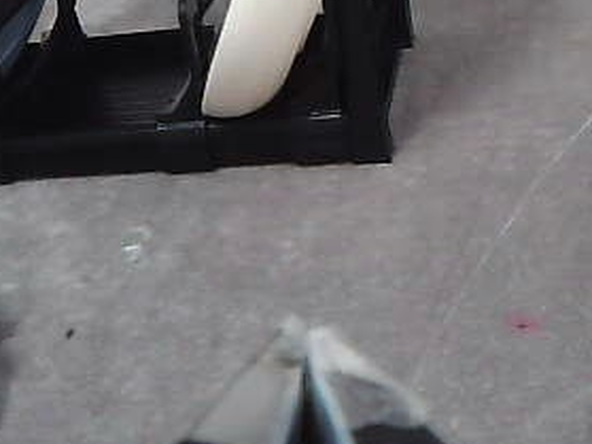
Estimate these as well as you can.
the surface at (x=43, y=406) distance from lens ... 32.1 cm
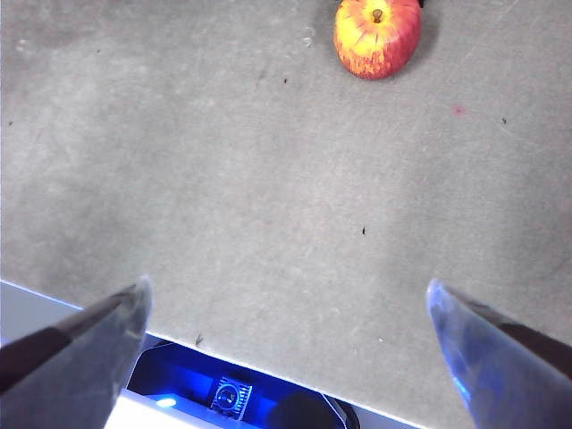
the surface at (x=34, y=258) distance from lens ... 37.9 cm
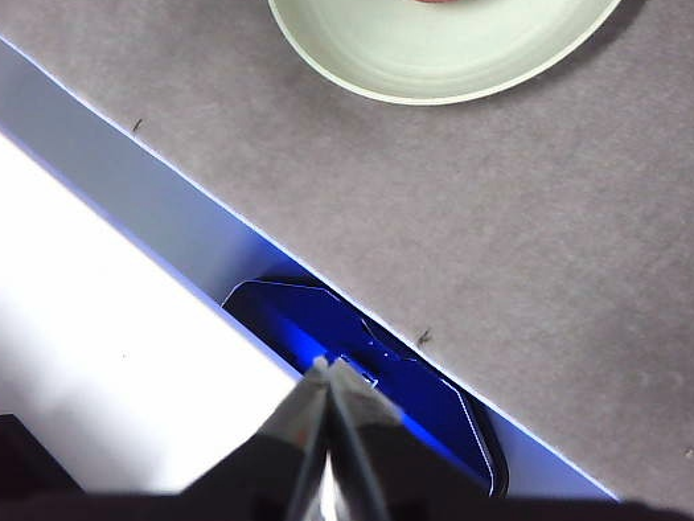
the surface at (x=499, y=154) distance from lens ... 31.0 cm
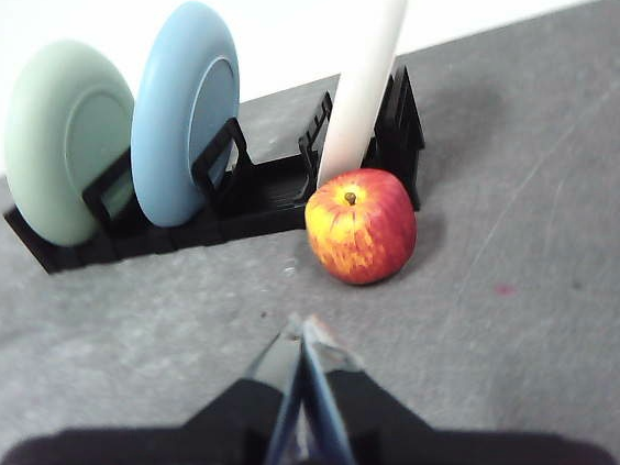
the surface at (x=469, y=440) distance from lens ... 5.7 cm
